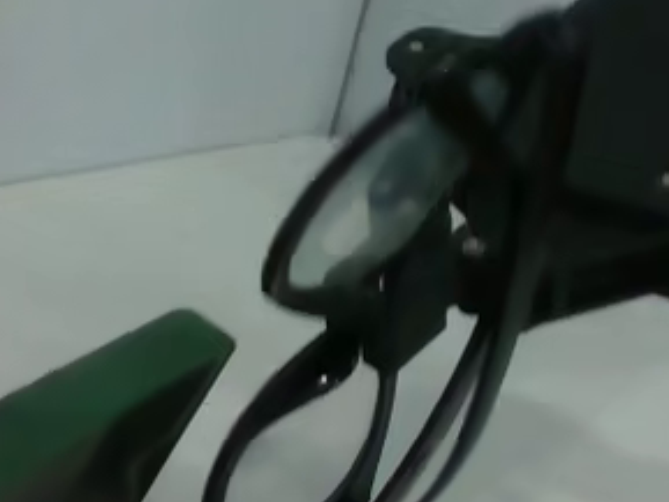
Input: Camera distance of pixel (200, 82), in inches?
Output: Around 30.2 in.
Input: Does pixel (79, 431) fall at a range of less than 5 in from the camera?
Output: no
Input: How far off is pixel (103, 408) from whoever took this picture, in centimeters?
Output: About 27.8 cm from the camera.
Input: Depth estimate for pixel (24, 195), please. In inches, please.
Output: About 25.1 in.
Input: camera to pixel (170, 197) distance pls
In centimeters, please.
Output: It's about 70.3 cm away.
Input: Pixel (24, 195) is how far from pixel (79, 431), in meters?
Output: It's about 0.388 m.
